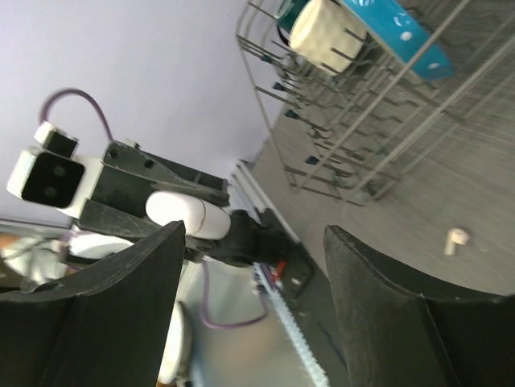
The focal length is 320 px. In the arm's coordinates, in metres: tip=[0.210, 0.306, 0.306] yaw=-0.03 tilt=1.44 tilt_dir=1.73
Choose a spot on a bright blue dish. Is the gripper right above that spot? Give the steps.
Bright blue dish: pixel (389, 22)
Where the gripper would land: (508, 292)
Gap right in the image ~ 0.042 m (measured in the arm's xy plane; from this camera angle, the point appears left of the landing spot)
Gap up in the image ~ 0.187 m
Image right, in the arm's axes = (cos(yaw), sin(yaw)) = (cos(-0.03), sin(-0.03)) = (1.000, -0.030)
Image up, in the arm's axes = (-sin(yaw), cos(yaw)) = (0.030, 1.000)
Move = gap right * image right + gap up * image up = 0.042 * (1.000, -0.030) + 0.187 * (0.030, 1.000) = (0.048, 0.186) m
New position = tip + move = (0.210, 0.306) + (0.048, 0.186) = (0.258, 0.492) m
Distance to move = sqrt(0.048**2 + 0.186**2) = 0.192 m
Lined up (within 0.02 m)? 0.192 >= 0.02, so no
